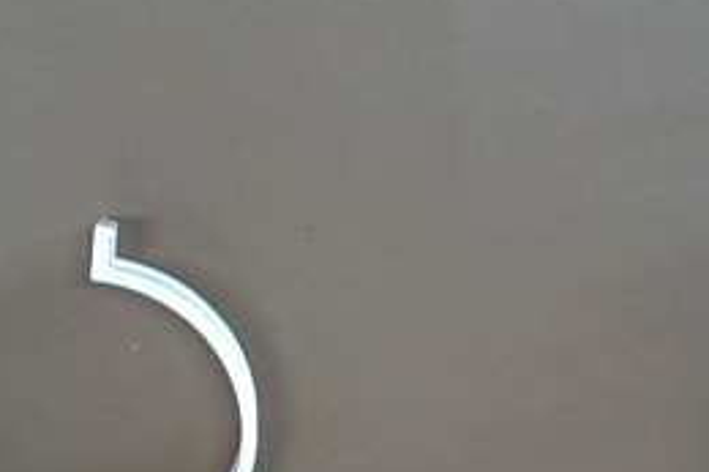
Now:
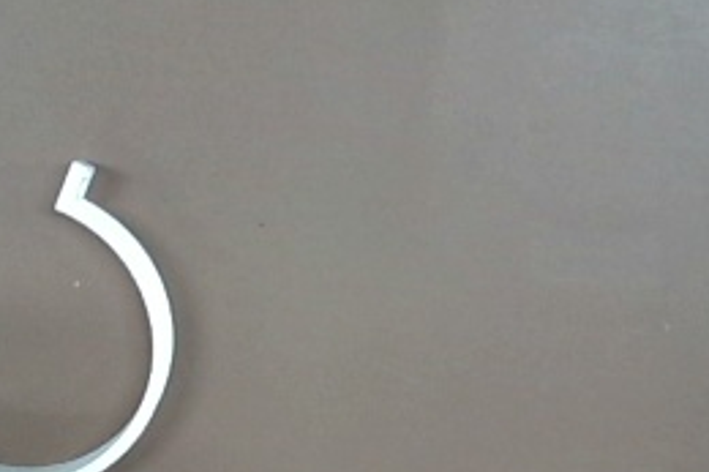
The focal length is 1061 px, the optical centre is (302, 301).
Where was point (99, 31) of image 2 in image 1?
[79, 76]
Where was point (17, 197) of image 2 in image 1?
[46, 276]
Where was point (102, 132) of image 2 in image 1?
[113, 182]
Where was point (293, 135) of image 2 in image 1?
[316, 125]
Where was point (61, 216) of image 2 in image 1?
[98, 284]
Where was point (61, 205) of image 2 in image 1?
[95, 274]
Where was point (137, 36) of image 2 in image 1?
[121, 70]
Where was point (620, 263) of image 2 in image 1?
[699, 158]
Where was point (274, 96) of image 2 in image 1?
[285, 91]
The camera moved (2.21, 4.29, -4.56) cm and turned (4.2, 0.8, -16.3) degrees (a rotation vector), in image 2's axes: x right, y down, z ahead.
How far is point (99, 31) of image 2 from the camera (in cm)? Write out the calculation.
Match in image 1: (79, 76)
Lens distortion: small
With the camera's turn undone = (79, 76) rotated by (-4.2, -0.8, 16.3) degrees = (128, 100)
Parallax in y = 100 - 31 = 69 px
Pixels from centre = 100 - 301 = -201 px
Depth = (focal length × move down - pixels from centre × move ahead) / parallax = (1061 × 4.29 - (-201) × (-4.56)) / 69 = (4551.69 - 916.56) / 69 = 3635.13 / 69 = 52.7 cm
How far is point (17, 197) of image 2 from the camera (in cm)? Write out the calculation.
Match in image 1: (46, 276)
Lens distortion: small
With the camera's turn undone = (46, 276) rotated by (-4.2, -0.8, 16.3) degrees = (37, 280)
Parallax in y = 280 - 197 = 83 px
Pixels from centre = 280 - 301 = -21 px
Depth = (focal length × move down - pixels from centre × move ahead) / parallax = (1061 × 4.29 - (-21) × (-4.56)) / 83 = (4551.69 - 95.76) / 83 = 4455.93 / 83 = 53.7 cm
